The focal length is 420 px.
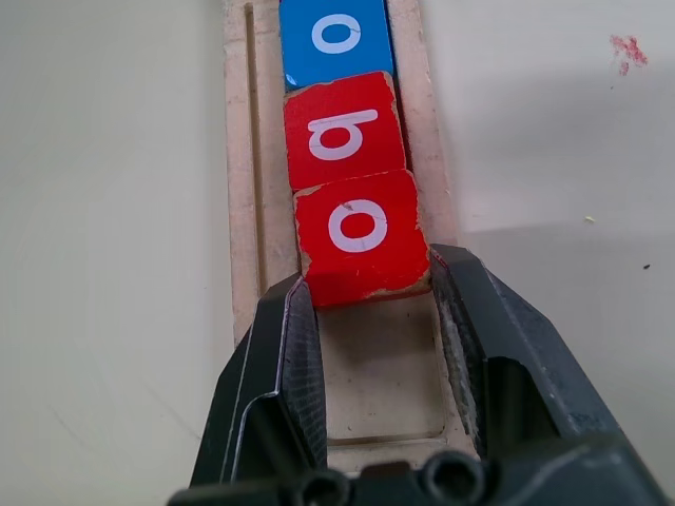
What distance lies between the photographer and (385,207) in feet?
0.318

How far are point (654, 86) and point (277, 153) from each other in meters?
0.109

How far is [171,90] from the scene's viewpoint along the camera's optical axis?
0.407 feet

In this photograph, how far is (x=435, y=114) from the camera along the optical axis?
0.381 feet

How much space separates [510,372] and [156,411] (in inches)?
3.41

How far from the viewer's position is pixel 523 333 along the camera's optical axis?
6.5cm

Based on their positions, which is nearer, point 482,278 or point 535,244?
point 482,278

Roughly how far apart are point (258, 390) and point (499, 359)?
37 millimetres

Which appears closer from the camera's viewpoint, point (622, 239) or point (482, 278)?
point (482, 278)

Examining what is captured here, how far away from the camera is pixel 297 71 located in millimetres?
116

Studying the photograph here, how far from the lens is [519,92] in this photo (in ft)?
0.387

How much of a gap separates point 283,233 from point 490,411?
0.227 feet

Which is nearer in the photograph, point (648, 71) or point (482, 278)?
point (482, 278)

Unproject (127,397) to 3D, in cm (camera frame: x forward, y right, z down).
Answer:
(10.6, -5.3, 3.7)

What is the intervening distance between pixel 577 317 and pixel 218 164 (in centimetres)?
10.4

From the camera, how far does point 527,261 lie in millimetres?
107

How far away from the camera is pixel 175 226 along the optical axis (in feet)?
0.376

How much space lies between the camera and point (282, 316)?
79 mm

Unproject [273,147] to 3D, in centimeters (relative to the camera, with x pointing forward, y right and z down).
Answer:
(11.7, -1.6, -3.0)

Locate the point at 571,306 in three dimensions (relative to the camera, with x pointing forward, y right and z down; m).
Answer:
(0.104, 0.060, 0.013)
